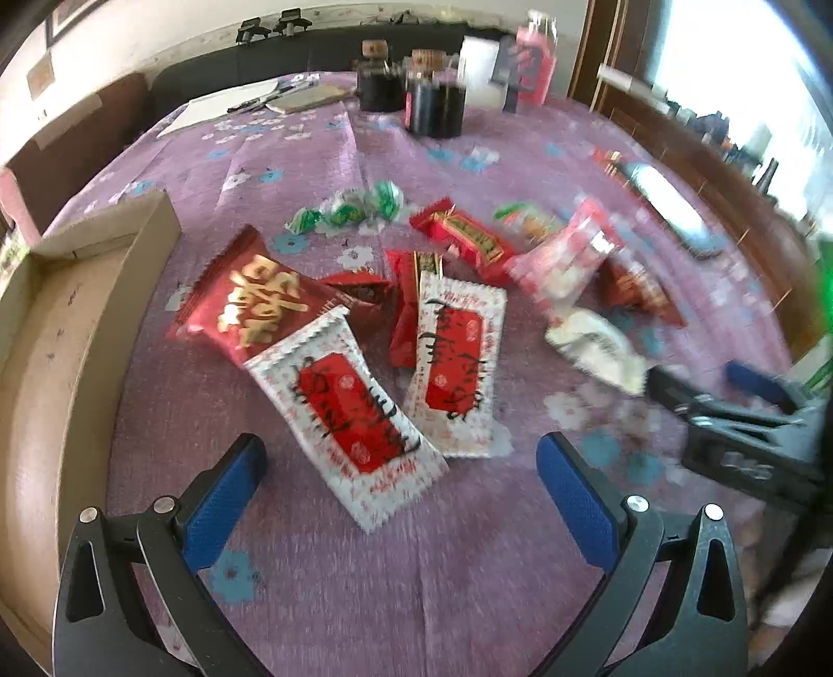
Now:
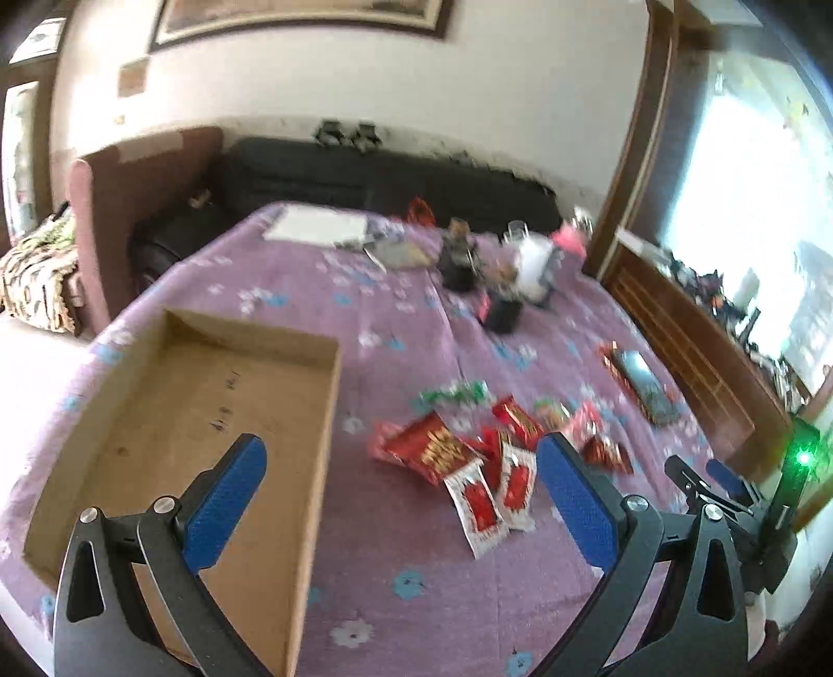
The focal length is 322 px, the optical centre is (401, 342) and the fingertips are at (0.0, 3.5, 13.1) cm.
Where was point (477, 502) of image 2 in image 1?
[335, 408]
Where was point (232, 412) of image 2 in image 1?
[64, 332]
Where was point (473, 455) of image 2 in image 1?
[332, 302]
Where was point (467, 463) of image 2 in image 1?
[313, 318]
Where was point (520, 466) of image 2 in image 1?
[461, 314]
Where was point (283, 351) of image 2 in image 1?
[116, 237]
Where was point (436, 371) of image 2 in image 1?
[323, 189]
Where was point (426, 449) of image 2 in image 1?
[226, 304]
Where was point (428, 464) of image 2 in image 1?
[229, 333]
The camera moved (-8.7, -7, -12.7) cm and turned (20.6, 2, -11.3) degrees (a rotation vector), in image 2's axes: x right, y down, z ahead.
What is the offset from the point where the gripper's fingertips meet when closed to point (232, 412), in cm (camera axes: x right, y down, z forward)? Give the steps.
In image 1: (64, 332)
Lens distortion: too large to triangulate
Depth by eye ≈ 25.0 cm
Right of the camera ≈ -14.7 cm
Down from the camera ≈ 6.2 cm
From the fingertips = (right, down, depth) − fingertips = (-14.7, 6.2, 25.0) − (0.0, 3.5, 13.1) = (-14.7, 2.7, 11.9) cm
Between the fingers? no
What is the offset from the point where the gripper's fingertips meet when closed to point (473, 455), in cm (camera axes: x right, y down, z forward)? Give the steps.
In image 1: (332, 302)
Lens distortion: small
Without the rotation = (332, 302) rotated by (-20.6, -2, 11.3) degrees = (317, 404)
Shift in x = 317 − 473 = -156 px
Pixels from centre = 317 − 401 = -84 px
Depth = (focal length × move right − pixels from centre × move ahead) / shift = (322 × (-8.7) − (-84) × (-12.7)) / (-156) = (-2801.4 − 1066.8) / (-156) = -3868.2 / (-156) = 24.8 cm
Right of the camera ≈ 5.9 cm
Down from the camera ≈ 9.3 cm
From the fingertips = (right, down, depth) − fingertips = (5.9, 9.3, 24.8) − (0.0, 3.5, 13.1) = (5.9, 5.8, 11.7) cm
Between the fingers? no
